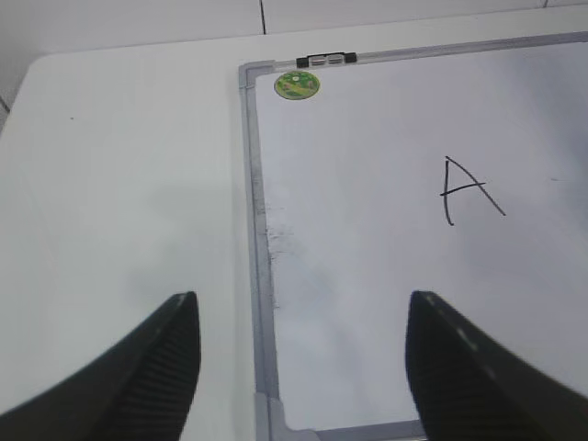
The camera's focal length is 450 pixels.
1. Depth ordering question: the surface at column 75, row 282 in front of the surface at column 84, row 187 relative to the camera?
Yep.
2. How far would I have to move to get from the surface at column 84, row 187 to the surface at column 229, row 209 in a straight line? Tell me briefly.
16.0 centimeters or so.
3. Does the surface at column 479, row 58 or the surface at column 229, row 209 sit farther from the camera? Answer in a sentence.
I think the surface at column 479, row 58.
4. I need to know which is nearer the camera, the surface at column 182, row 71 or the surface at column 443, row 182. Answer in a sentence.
I'd say the surface at column 443, row 182.
